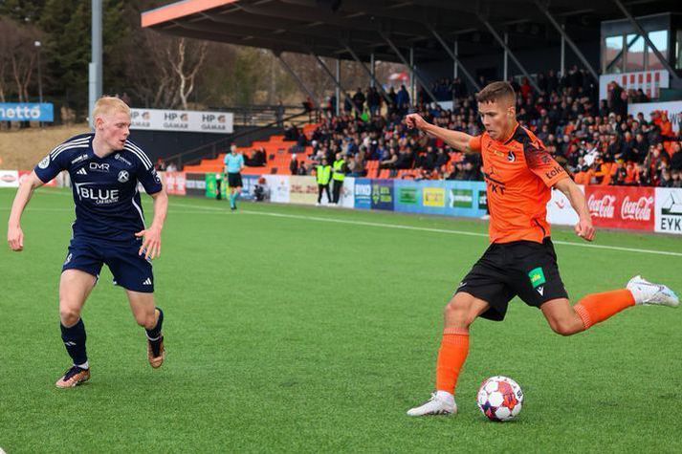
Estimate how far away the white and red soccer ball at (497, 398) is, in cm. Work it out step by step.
Opposite edges: (476, 398), (524, 398)
Physical size ≈ 27.2 cm
Size in the image = 524 − 476 = 48 px
Focal length ≈ 980 px
Depth = focal length × physical size ÷ size in the image = 980 × 27.2 ÷ 48 = 555.3 cm
